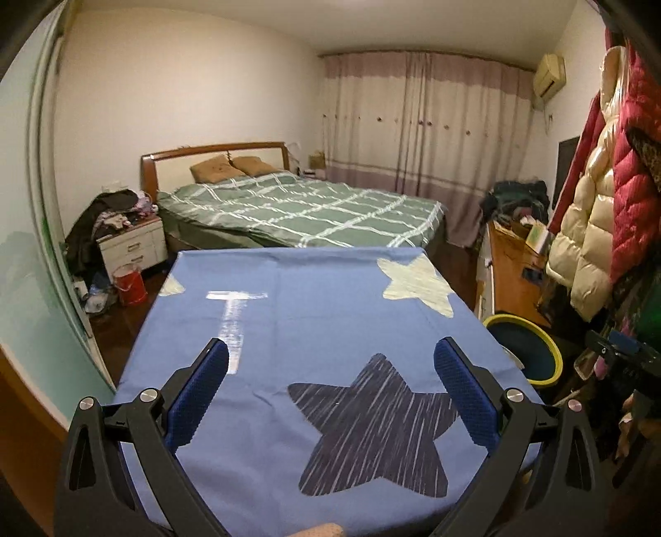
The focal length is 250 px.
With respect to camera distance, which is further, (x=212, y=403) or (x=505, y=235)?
(x=505, y=235)

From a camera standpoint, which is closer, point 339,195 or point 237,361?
point 237,361

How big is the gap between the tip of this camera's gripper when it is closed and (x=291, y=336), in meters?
0.261

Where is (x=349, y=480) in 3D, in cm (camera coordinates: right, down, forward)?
(2.1, 20.6, 18.8)

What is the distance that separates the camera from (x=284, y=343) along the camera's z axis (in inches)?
14.25

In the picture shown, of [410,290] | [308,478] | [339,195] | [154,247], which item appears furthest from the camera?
[339,195]

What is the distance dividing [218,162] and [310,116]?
1797 millimetres

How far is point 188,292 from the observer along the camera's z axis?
451mm

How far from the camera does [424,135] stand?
105.28 inches

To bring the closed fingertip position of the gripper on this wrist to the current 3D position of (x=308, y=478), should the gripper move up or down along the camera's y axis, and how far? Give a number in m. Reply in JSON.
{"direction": "down", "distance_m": 0.167}

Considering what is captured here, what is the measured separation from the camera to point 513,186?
2.062 m

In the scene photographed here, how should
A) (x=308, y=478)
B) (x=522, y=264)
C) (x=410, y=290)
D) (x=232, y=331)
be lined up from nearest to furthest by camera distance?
1. (x=308, y=478)
2. (x=232, y=331)
3. (x=410, y=290)
4. (x=522, y=264)

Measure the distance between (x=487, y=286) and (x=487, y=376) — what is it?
1271mm

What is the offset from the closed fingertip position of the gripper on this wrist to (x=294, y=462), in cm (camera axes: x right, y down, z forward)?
(-3.4, 15.8, 7.3)

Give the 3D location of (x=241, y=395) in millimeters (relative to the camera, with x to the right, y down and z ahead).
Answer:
(-106, 151, 272)

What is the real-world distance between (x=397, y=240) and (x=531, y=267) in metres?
0.842

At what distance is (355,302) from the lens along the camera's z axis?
0.469m

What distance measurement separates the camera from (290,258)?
583 millimetres

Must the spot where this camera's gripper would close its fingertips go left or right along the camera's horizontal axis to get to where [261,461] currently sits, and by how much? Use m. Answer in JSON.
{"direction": "left", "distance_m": 0.067}

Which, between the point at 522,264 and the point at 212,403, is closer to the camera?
the point at 212,403

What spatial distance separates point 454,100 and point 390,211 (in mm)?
2037

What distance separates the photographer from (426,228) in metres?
1.550

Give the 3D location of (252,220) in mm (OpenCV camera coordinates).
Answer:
(-432, -293, 1386)

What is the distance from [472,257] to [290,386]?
291.0 cm

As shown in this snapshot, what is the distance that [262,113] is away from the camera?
260.4 centimetres

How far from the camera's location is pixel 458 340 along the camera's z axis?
0.380m

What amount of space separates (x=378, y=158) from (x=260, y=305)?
3211 millimetres
